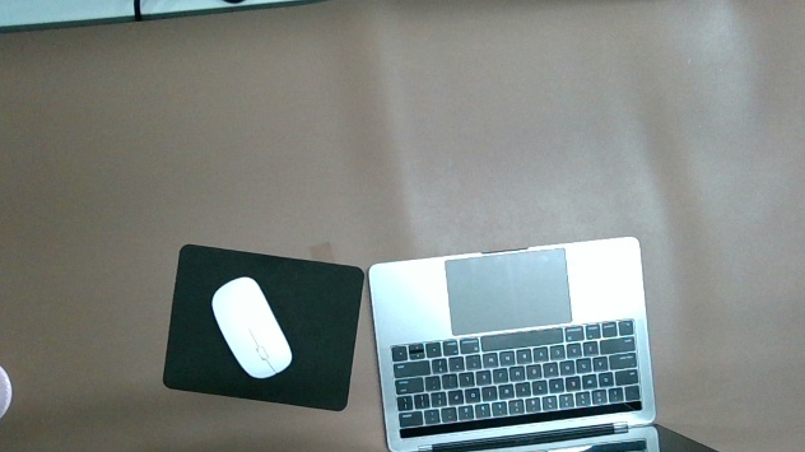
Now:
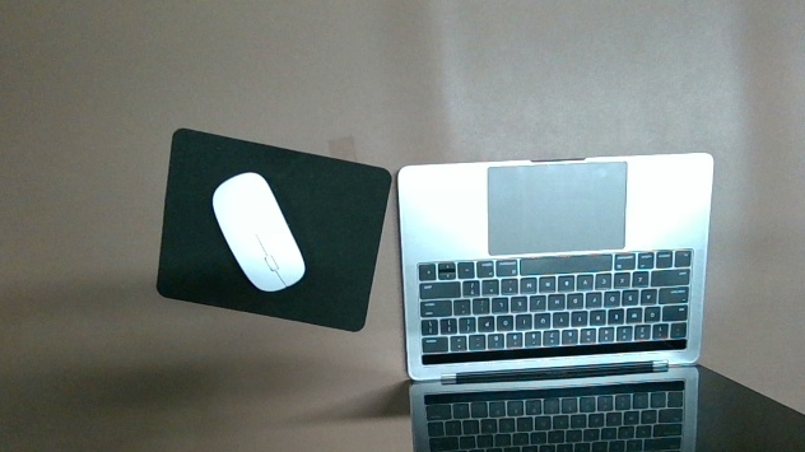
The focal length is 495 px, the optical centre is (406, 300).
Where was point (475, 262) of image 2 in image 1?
[441, 342]
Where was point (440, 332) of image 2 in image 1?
[414, 407]
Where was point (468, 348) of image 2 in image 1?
[441, 420]
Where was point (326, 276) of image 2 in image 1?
[311, 362]
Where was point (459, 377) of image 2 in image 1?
[435, 448]
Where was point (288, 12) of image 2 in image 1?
[273, 148]
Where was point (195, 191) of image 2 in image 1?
[198, 296]
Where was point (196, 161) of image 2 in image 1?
[199, 270]
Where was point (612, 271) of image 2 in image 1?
[564, 343]
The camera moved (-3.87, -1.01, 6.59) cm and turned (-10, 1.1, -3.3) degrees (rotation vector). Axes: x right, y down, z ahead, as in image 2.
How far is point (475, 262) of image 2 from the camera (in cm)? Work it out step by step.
Match in image 1: (441, 342)
Lens distortion: small
Without the rotation = (441, 342) rotated by (10, -1.1, 3.3) degrees = (431, 257)
Shift in x = 431 - 475 = -44 px
Pixels from centre = 431 - 406 = 25 px
Depth = (focal length · move right - pixels from centre · move ahead) / shift = (495 · (-3.87) - 25 · 6.59) / (-44) = (-1915.65 - 164.75) / (-44) = -2080.4 / (-44) = 47.3 cm
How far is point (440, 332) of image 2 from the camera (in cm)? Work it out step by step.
Match in image 1: (414, 407)
Lens distortion: small
Without the rotation = (414, 407) rotated by (10, -1.1, 3.3) degrees = (401, 319)
Shift in x = 401 - 440 = -39 px
Pixels from centre = 401 - 406 = -5 px
Depth = (focal length · move right - pixels from centre · move ahead) / shift = (495 · (-3.87) - (-5) · 6.59) / (-39) = (-1915.65 - (-32.95)) / (-39) = -1882.7 / (-39) = 48.3 cm
